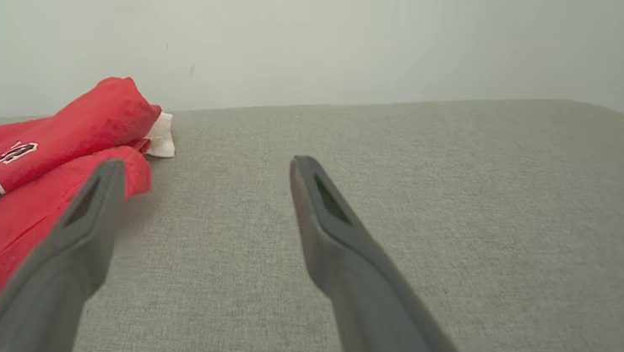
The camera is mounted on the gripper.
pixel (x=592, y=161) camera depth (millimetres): 378
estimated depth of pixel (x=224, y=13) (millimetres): 565
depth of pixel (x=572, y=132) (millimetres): 429
